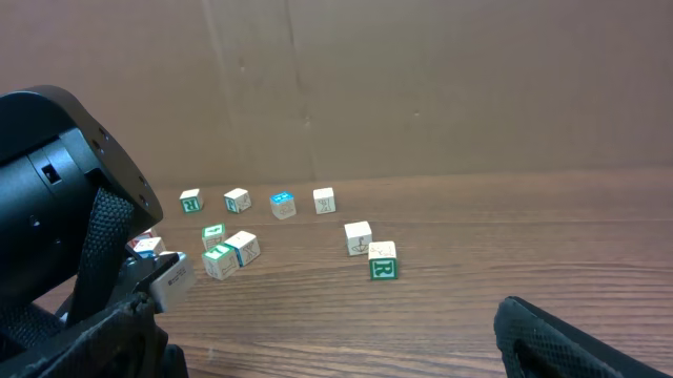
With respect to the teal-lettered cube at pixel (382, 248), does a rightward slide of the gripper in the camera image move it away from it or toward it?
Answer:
toward it
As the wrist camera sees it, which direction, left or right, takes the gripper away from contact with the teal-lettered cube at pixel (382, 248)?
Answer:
left
